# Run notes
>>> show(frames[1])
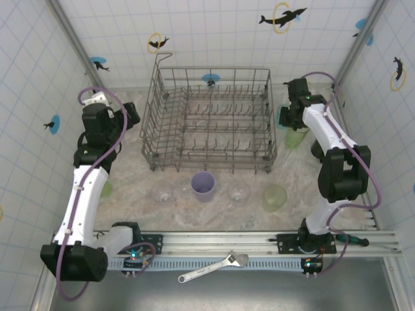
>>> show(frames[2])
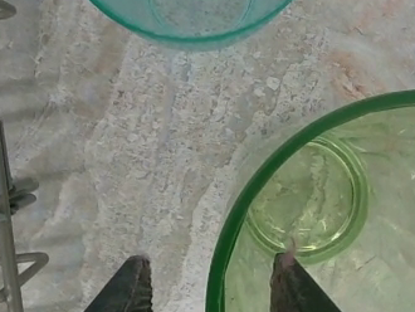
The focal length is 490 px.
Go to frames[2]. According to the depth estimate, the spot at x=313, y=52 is 22.6 cm from the camera.
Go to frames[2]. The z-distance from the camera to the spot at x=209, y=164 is 23.1 cm.
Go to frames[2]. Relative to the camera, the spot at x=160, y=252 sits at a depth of 23.5 cm.
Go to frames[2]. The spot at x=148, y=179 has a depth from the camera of 23.2 cm.
